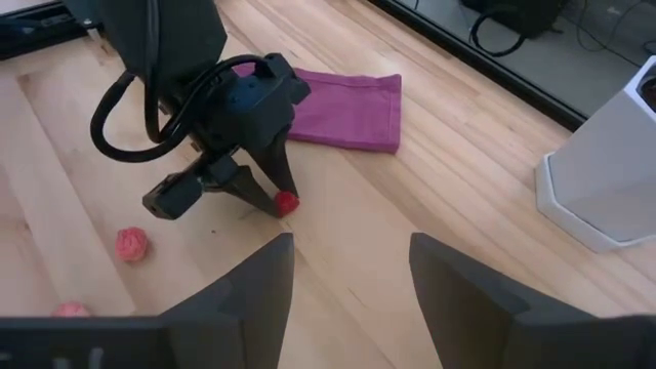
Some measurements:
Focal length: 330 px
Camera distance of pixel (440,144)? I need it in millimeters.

410

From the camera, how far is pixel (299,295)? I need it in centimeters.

29.6

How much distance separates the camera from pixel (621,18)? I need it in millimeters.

2166

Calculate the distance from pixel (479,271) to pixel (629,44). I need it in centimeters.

290.1

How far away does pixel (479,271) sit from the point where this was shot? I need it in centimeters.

7.7

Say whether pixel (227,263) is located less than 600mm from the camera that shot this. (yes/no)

Yes.

